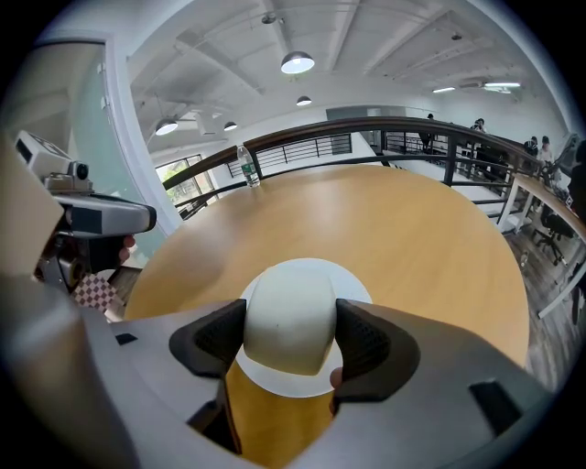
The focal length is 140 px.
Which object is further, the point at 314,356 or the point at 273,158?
the point at 273,158

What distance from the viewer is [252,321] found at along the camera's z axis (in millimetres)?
73

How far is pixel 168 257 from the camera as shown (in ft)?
1.01

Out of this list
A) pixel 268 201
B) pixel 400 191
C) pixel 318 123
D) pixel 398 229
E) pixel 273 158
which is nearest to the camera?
pixel 398 229

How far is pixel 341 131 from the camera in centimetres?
60.4

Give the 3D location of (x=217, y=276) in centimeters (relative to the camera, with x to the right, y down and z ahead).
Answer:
(-13.0, 7.8, 21.8)

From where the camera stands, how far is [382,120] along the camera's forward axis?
0.53 m

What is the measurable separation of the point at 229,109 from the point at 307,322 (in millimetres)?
6647

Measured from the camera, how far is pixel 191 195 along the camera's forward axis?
4.82 m

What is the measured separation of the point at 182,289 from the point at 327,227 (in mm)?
299

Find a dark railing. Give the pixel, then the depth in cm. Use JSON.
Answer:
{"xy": [385, 123], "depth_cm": 53.0}

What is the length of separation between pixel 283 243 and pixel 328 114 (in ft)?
21.14

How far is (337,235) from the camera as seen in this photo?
23.5cm

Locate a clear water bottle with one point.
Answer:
[244, 168]

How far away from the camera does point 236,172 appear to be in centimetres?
573.9

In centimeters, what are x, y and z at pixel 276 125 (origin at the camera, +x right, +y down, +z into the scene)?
(-61.6, -431.6, 481.4)

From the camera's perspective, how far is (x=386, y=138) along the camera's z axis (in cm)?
439.9

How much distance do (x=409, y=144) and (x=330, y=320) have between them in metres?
6.23

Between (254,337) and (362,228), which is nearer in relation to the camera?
(254,337)
